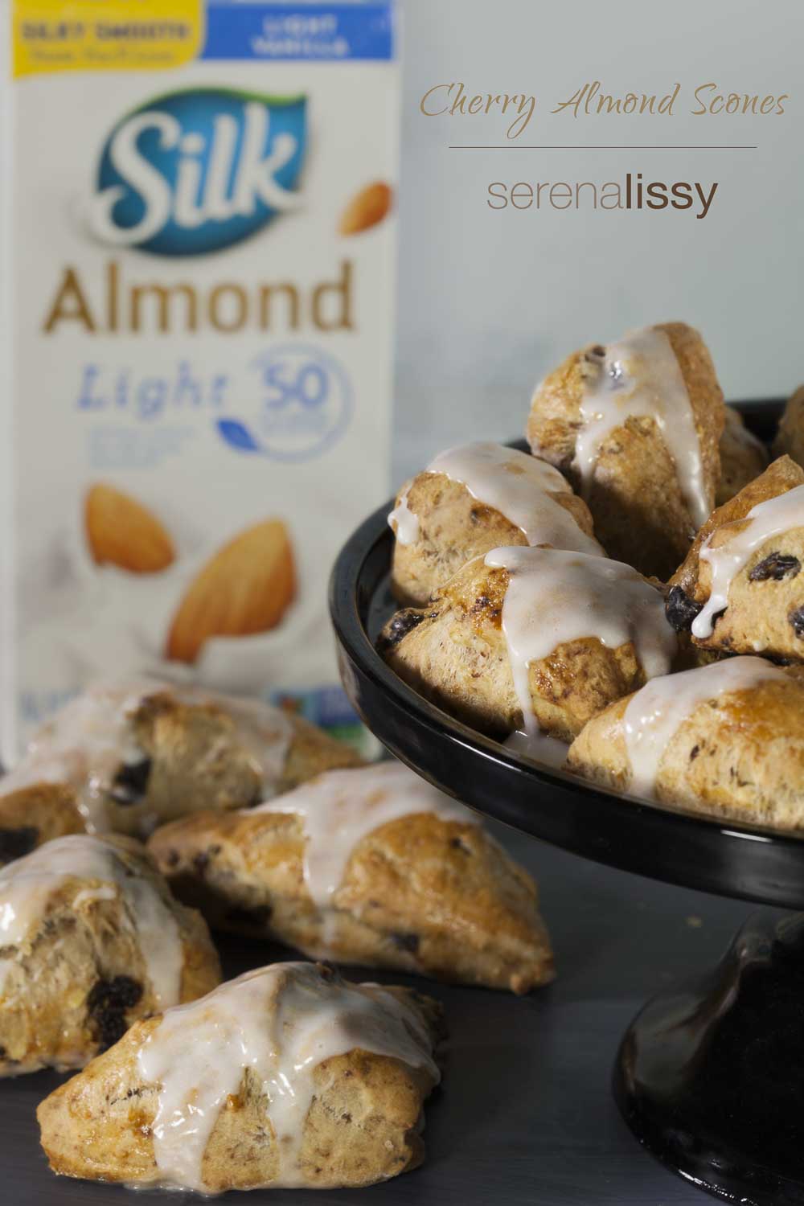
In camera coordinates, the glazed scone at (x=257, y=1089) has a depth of 45.7 cm.
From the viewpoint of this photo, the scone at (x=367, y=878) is 52.6 cm away.
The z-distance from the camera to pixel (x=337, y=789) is 55.0 cm.
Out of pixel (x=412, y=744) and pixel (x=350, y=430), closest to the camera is pixel (x=412, y=744).
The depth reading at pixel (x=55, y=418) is 74.3 cm.
